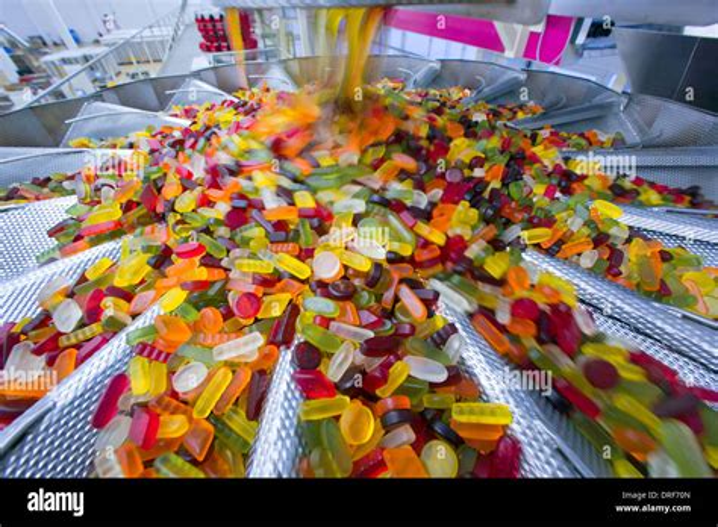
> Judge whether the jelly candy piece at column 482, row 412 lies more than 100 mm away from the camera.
yes
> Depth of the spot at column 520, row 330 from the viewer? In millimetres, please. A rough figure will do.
228 mm
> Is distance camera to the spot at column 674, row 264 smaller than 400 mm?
yes
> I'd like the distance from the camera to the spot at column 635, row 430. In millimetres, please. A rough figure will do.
187 mm
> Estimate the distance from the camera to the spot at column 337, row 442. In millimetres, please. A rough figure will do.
190 mm
